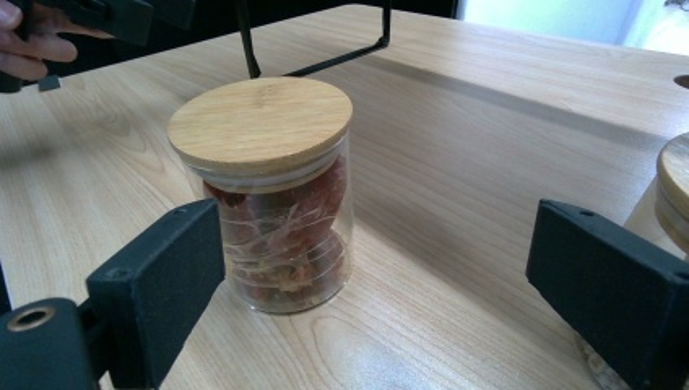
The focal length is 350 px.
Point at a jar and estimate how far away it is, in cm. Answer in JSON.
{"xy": [259, 135], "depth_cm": 11.7}
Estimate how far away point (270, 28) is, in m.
0.560
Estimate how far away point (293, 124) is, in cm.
12.2
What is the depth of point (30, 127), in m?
0.325
